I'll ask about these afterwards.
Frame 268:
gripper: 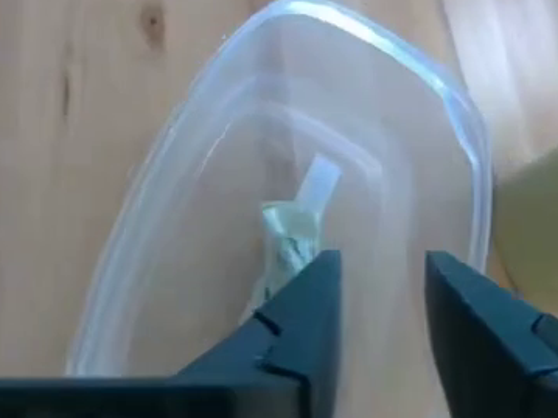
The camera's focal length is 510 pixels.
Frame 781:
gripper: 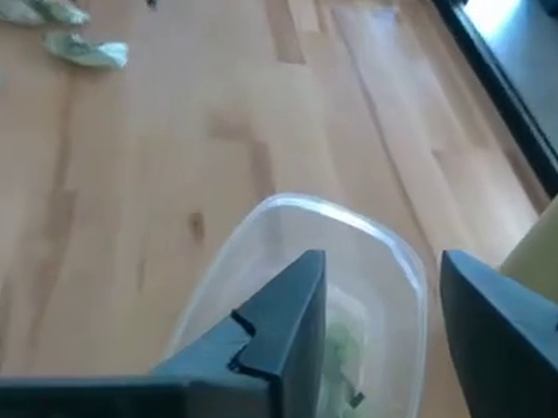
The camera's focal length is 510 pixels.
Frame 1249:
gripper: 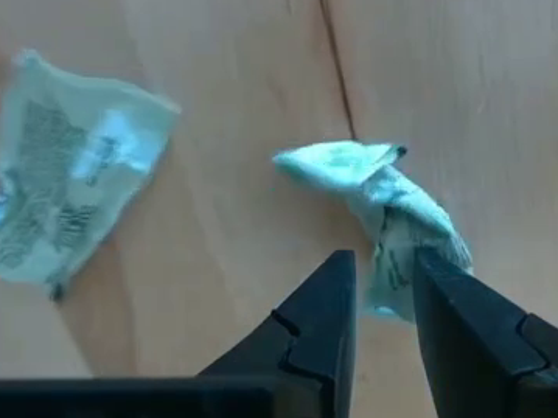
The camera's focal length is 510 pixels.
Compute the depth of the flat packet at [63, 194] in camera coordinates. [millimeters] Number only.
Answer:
118
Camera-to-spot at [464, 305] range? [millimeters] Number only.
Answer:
78
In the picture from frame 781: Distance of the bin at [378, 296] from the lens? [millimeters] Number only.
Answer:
273
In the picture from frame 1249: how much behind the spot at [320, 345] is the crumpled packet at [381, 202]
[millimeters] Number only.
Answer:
38
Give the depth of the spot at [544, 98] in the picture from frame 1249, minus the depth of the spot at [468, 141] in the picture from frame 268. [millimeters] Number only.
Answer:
-73
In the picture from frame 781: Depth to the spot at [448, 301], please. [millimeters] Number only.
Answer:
99
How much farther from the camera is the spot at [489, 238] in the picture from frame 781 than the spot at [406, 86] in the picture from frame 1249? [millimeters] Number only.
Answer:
235
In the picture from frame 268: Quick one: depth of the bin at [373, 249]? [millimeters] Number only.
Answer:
190
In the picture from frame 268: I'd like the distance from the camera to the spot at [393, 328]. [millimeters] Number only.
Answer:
184
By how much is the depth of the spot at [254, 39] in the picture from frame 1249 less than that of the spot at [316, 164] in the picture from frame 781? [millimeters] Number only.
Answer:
236
